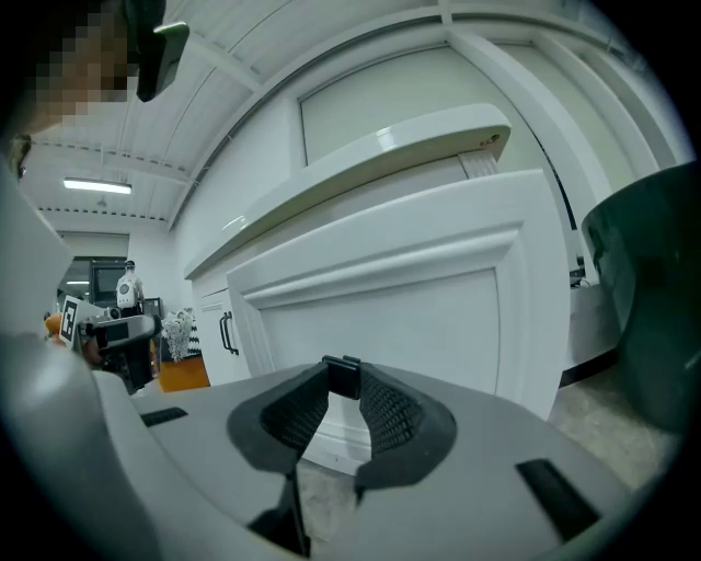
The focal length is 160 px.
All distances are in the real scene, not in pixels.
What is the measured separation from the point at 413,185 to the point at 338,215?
0.12m

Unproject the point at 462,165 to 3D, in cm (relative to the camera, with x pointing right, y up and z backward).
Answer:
(15.1, 15.3, -16.6)

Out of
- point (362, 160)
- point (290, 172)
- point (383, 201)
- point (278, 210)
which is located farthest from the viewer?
point (290, 172)

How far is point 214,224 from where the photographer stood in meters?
1.42

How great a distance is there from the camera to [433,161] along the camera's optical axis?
0.598ft

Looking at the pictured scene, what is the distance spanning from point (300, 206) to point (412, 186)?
7.13 inches

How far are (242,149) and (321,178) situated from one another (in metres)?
1.88

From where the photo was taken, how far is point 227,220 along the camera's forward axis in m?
1.27

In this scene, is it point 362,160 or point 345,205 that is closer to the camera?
point 362,160

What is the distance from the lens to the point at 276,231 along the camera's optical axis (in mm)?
303

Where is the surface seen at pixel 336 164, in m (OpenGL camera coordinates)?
(-0.016, 0.162, -0.201)

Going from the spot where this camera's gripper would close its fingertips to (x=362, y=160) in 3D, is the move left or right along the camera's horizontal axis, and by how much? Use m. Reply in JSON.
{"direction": "right", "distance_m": 0.024}

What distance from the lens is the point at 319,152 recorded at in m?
1.04

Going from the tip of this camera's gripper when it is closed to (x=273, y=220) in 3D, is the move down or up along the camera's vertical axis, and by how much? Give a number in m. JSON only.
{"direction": "up", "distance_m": 0.169}

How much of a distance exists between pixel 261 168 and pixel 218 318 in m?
1.21

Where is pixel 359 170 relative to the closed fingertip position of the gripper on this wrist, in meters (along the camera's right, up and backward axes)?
(0.022, 0.207, -0.096)

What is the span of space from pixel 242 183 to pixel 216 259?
1230mm

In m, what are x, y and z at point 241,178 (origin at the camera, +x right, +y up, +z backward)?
(-0.962, 0.932, -1.188)

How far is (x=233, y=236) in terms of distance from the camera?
0.31m

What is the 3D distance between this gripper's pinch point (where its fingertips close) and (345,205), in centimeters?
21.7

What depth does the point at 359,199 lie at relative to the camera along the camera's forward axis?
231 millimetres

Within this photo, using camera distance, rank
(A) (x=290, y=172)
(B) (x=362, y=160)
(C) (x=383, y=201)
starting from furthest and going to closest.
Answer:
(A) (x=290, y=172) → (C) (x=383, y=201) → (B) (x=362, y=160)

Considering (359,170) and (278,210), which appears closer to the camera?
(359,170)

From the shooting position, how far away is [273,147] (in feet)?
3.30

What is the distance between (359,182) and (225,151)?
2489 millimetres

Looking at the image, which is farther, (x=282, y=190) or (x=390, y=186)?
(x=282, y=190)

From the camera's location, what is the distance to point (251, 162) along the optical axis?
1.13 meters
